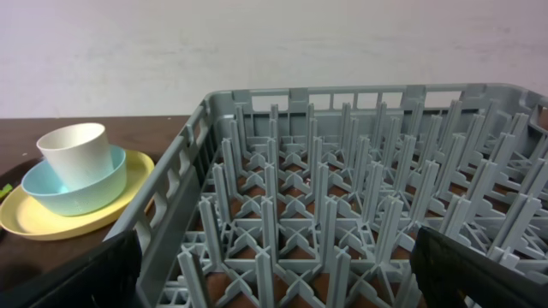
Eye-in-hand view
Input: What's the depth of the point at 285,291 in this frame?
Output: around 25.0 cm
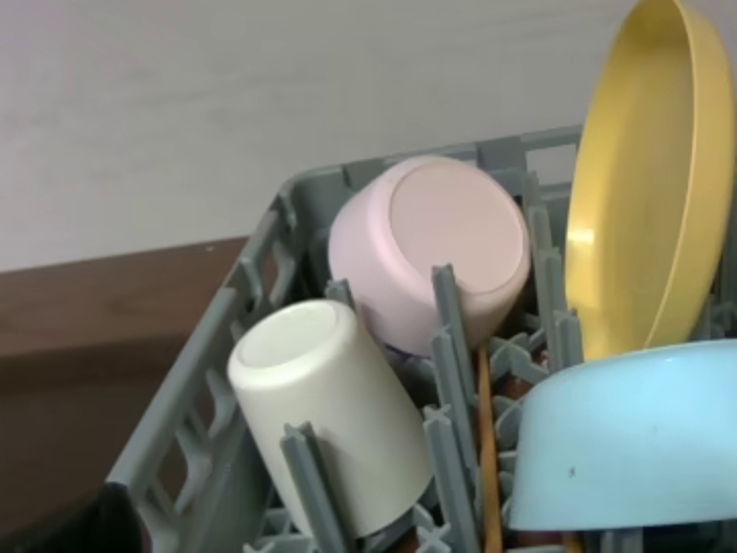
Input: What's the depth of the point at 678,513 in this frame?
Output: around 15.8 cm
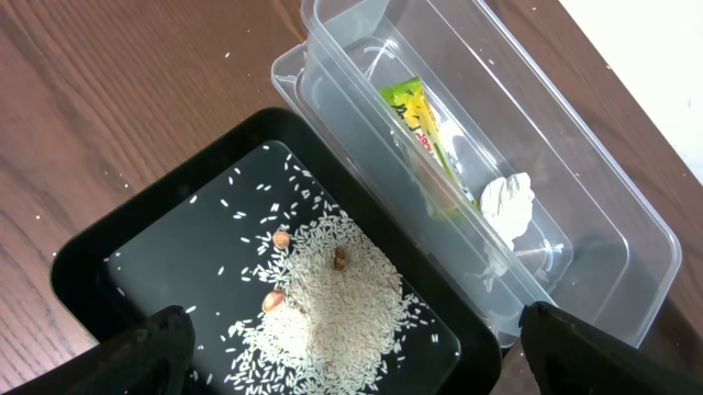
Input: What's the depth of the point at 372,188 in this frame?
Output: around 32.1 cm
